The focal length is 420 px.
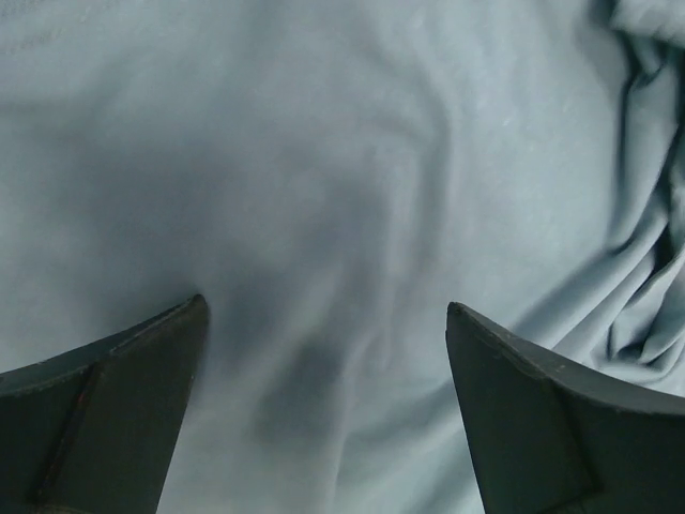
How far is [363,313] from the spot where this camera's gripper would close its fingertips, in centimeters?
4.0

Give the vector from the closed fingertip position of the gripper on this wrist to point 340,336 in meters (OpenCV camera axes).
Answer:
(0.006, 0.016, 0.035)

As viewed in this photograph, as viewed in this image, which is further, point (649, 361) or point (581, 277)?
point (649, 361)

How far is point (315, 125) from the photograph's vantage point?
0.15 m

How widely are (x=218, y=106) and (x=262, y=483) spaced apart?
162mm

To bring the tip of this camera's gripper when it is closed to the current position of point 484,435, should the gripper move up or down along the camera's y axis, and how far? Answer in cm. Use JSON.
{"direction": "down", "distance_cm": 2.8}

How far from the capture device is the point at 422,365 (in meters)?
0.21

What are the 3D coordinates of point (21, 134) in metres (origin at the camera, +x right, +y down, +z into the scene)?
(-0.091, -0.036, 0.118)

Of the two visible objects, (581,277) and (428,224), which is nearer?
(428,224)

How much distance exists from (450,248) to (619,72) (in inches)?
4.94

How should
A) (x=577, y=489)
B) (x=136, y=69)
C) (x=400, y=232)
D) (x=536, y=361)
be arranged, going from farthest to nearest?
1. (x=400, y=232)
2. (x=136, y=69)
3. (x=536, y=361)
4. (x=577, y=489)

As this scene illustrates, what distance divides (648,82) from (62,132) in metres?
0.26

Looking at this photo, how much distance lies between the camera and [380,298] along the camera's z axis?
0.613 ft

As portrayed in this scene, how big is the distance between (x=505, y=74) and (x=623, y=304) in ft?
0.59

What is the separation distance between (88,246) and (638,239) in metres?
0.29

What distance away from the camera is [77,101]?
0.396 feet

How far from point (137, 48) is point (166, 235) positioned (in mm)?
57

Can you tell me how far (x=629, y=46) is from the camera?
0.671ft

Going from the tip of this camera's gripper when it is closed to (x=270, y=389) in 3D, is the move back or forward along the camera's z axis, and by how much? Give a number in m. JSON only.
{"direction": "forward", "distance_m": 0.028}

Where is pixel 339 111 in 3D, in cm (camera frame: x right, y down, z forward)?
(0.0, -5.4, 15.4)

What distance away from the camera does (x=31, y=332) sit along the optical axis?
0.439ft

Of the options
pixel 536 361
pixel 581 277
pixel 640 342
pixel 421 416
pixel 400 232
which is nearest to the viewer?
pixel 536 361

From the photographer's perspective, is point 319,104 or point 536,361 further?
point 319,104

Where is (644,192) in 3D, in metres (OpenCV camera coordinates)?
(0.171, -0.038, 0.233)

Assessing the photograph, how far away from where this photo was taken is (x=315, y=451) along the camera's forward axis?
19.8 cm

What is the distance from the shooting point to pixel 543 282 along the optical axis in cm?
23.0

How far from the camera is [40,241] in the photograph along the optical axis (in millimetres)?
127
